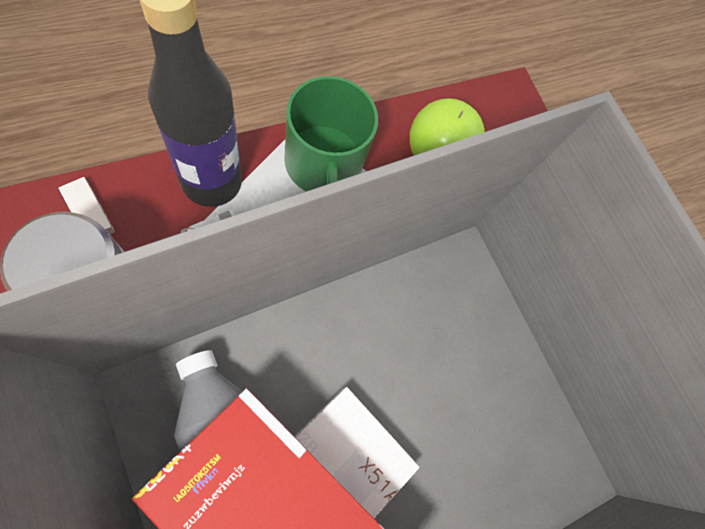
Operator: How far off is the bottle @ [192, 105] from whoever took this picture, in centimetres?
Robot: about 34.2 centimetres
Operator: Any idea how far pixel [55, 233] is from the box @ [358, 451], in centimetres?
Robot: about 28.5 centimetres
Operator: The mug @ [328, 128] and the block @ [85, 202]: distance, in centimetres?
Robot: about 24.9 centimetres
